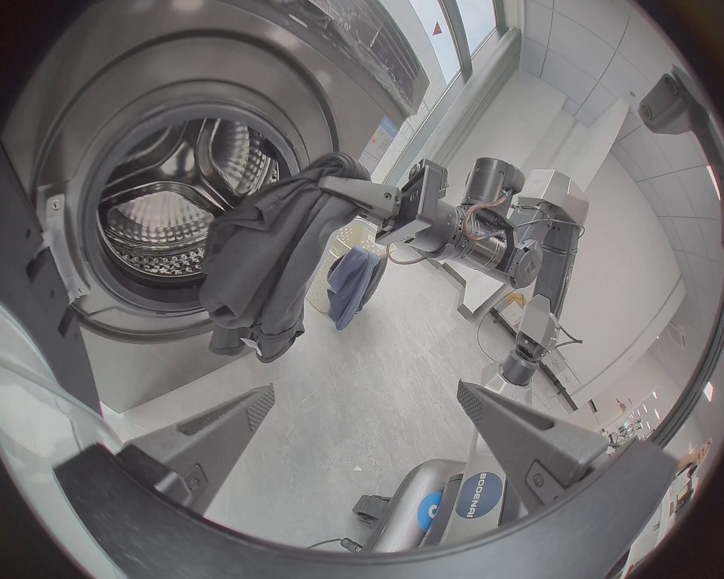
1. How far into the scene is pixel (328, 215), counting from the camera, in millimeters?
165 millimeters
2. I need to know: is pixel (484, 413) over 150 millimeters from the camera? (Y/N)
N
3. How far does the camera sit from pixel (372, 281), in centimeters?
87.4 centimeters
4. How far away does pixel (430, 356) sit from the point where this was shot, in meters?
1.063 meters
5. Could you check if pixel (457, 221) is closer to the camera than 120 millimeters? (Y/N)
N
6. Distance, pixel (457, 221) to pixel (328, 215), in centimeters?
12.7 centimeters
